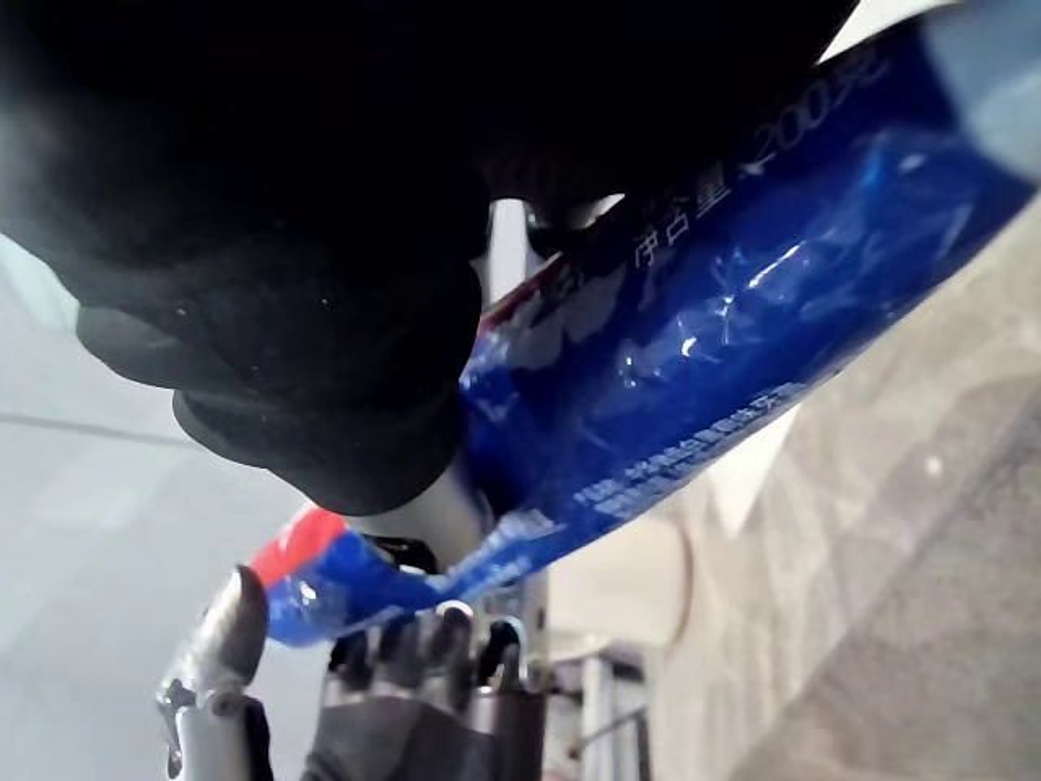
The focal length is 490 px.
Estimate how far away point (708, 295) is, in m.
0.071
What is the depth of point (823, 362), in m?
0.073
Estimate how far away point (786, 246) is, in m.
0.066
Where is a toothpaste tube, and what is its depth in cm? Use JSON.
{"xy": [721, 293], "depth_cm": 7.1}
